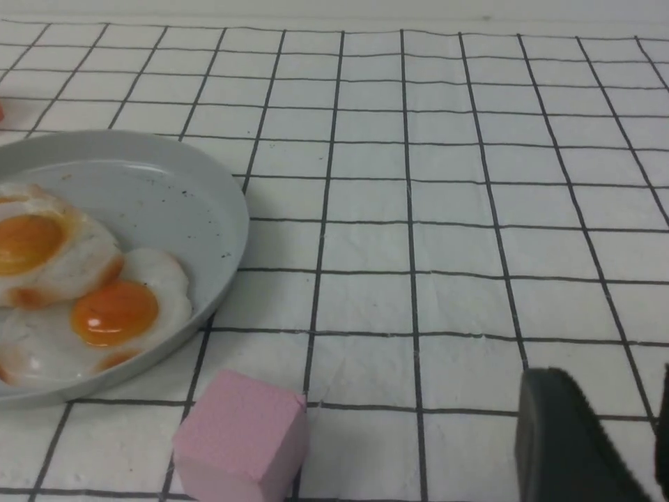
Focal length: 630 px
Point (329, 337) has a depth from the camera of 288 millimeters.
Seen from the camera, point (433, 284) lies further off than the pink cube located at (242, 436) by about 97 millimeters.
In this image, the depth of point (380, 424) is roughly 254 millimeters.
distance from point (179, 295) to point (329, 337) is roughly 73 millimeters
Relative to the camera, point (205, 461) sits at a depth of 208 millimeters.
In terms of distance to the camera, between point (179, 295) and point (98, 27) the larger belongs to point (98, 27).
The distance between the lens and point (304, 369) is 275 millimeters.
